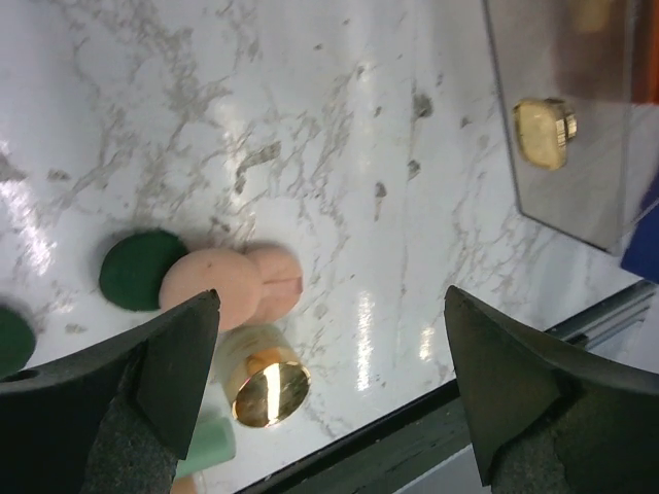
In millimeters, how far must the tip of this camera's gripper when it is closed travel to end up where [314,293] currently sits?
165

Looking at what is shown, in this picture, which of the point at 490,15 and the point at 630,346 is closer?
the point at 490,15

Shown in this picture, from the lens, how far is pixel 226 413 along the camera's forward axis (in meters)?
0.317

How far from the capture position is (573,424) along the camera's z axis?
0.228ft

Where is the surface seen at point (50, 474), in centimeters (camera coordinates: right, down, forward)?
(-4.6, 3.7, 6.5)

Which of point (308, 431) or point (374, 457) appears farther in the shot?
point (374, 457)

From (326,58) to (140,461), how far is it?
0.225m

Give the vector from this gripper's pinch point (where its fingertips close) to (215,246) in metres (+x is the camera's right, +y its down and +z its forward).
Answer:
(-0.074, -0.020, 0.106)

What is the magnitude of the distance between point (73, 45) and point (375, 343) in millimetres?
307

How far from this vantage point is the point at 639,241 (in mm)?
553

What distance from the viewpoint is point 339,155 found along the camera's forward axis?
27.3 cm

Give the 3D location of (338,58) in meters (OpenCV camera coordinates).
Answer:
(0.002, -0.116, 0.245)

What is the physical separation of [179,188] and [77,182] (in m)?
0.050

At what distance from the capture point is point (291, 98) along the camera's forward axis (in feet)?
0.790

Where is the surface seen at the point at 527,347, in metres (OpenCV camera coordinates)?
(0.043, 0.022, 0.090)

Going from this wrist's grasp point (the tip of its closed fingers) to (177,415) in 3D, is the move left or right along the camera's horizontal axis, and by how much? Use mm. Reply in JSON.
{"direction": "left", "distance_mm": 42}

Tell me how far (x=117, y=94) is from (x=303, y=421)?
11.91 inches

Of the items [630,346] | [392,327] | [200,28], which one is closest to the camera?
[200,28]

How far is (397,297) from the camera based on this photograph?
36.5 centimetres

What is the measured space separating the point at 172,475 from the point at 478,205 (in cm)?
33.0

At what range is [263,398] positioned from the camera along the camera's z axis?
10.46 inches

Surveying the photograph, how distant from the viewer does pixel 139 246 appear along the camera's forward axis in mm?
222

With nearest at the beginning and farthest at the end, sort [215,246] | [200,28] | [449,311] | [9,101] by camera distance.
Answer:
[449,311]
[9,101]
[200,28]
[215,246]

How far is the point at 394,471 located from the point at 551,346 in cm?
47.0

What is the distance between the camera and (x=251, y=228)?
0.862 feet

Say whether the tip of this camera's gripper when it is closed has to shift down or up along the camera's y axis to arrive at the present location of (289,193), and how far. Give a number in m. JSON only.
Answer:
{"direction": "up", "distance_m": 0.055}

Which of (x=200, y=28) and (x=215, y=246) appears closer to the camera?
(x=200, y=28)
